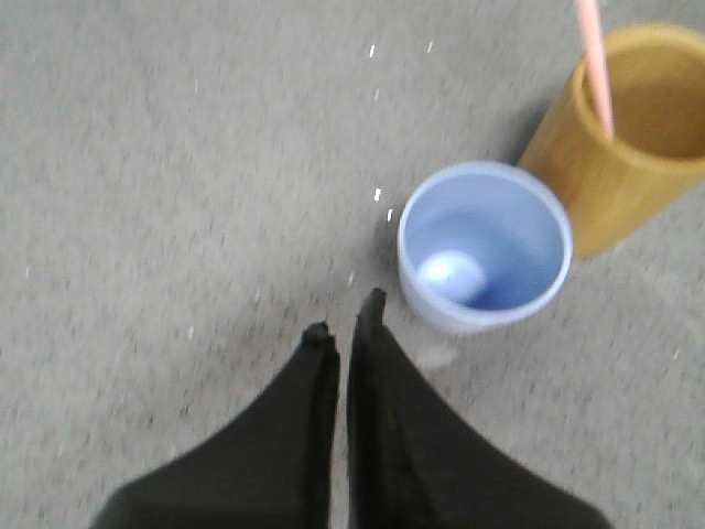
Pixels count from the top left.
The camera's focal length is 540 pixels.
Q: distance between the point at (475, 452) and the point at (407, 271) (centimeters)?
Roughly 17.1 cm.
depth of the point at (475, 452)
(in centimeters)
Roughly 7.3 cm.
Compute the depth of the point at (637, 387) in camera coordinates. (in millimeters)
Roughly 328 mm.
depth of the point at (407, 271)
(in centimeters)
Roughly 24.3 cm.
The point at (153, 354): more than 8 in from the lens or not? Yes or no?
Yes.
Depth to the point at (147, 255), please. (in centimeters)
Roughly 36.1 cm.
